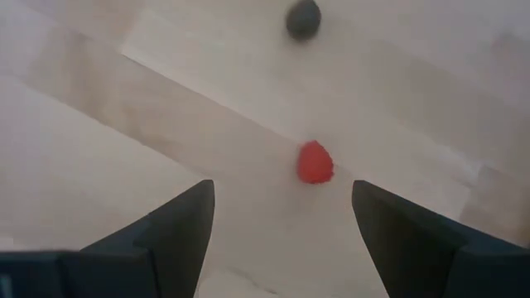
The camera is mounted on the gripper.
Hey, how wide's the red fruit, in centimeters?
2.4
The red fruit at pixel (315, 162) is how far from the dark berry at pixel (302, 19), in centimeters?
9.7
